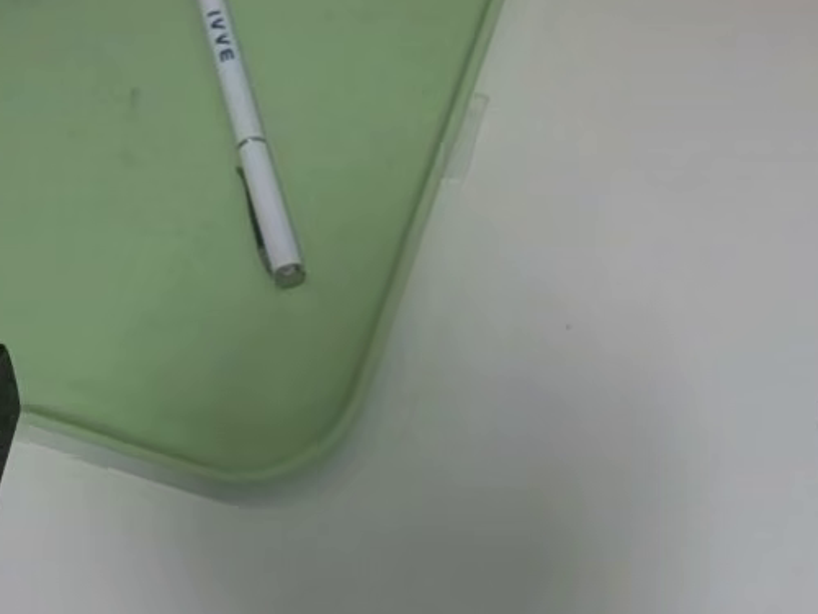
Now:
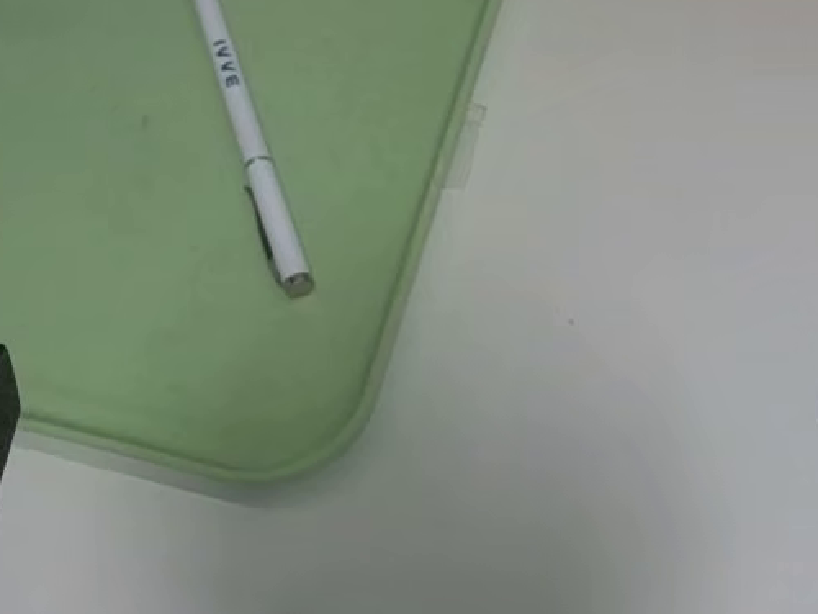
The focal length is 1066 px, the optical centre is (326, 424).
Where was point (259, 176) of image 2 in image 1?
[252, 158]
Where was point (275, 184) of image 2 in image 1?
[270, 168]
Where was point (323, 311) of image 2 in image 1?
[314, 304]
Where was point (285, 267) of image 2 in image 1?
[276, 256]
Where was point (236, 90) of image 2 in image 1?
[230, 65]
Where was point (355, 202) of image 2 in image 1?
[353, 189]
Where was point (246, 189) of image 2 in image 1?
[239, 170]
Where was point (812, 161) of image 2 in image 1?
out of view
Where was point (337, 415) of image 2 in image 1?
[329, 412]
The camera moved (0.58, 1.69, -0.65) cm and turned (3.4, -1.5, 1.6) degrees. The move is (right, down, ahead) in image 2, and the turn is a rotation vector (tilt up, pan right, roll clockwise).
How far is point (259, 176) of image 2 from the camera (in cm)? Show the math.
Match in image 1: (252, 158)
Lens distortion: small
Corrected for the turn = (252, 158) rotated by (-3.4, 1.5, -1.6) degrees = (274, 226)
Parallax in y = 226 - 176 = 50 px
Pixels from centre = 226 - 424 = -198 px
Depth = (focal length * move down - pixels from centre * move ahead) / parallax = (1066 * 1.69 - (-198) * (-0.65)) / 50 = (1801.54 - 128.7) / 50 = 1672.84 / 50 = 33.5 cm
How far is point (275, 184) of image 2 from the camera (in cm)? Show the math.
Match in image 1: (270, 168)
Lens distortion: small
Corrected for the turn = (270, 168) rotated by (-3.4, 1.5, -1.6) degrees = (292, 236)
Parallax in y = 236 - 184 = 52 px
Pixels from centre = 236 - 424 = -188 px
Depth = (focal length * move down - pixels from centre * move ahead) / parallax = (1066 * 1.69 - (-188) * (-0.65)) / 52 = (1801.54 - 122.2) / 52 = 1679.34 / 52 = 32.3 cm
